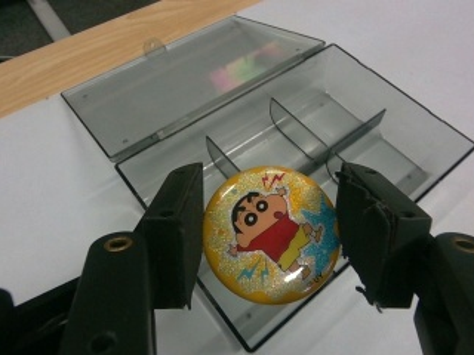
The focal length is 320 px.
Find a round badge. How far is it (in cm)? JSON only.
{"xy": [270, 240], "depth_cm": 8.8}
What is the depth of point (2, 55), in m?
1.198
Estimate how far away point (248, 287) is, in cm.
8.4
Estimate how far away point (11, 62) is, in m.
0.318
